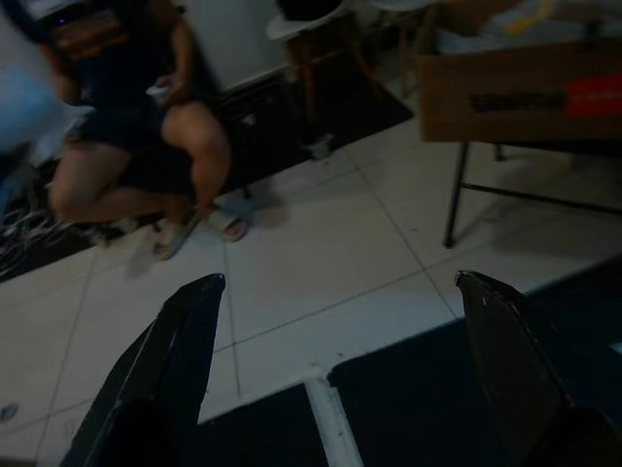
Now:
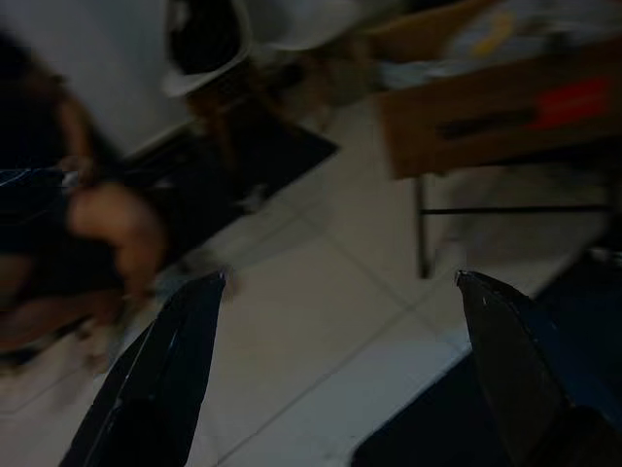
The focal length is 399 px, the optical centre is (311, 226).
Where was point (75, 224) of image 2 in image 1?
[164, 132]
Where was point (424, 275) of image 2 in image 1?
[448, 245]
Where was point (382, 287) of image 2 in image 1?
[407, 246]
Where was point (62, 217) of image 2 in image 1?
[156, 125]
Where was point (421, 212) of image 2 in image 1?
[459, 185]
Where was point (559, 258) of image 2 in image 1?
[586, 258]
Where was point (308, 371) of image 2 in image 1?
[320, 298]
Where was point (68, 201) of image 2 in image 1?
[164, 113]
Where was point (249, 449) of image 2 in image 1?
[255, 343]
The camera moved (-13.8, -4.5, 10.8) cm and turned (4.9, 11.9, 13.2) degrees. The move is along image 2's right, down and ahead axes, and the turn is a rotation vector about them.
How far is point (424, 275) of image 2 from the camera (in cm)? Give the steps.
Match in image 1: (448, 245)
Lens distortion: small
Without the rotation = (448, 245) rotated by (-4.9, -11.9, -13.2) degrees = (366, 256)
Shift in x = 366 - 424 = -58 px
Pixels from centre = 366 - 311 = 55 px
Depth = (focal length · move right - pixels from centre · move ahead) / shift = (399 · (-13.8) - 55 · 10.8) / (-58) = (-5506.2 - 594) / (-58) = -6100.2 / (-58) = 105.2 cm
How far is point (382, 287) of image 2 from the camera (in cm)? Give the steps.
Match in image 1: (407, 246)
Lens distortion: small
Without the rotation = (407, 246) rotated by (-4.9, -11.9, -13.2) degrees = (329, 267)
Shift in x = 329 - 382 = -53 px
Pixels from centre = 329 - 311 = 18 px
Depth = (focal length · move right - pixels from centre · move ahead) / shift = (399 · (-13.8) - 18 · 10.8) / (-53) = (-5506.2 - 194.4) / (-53) = -5700.6 / (-53) = 107.6 cm
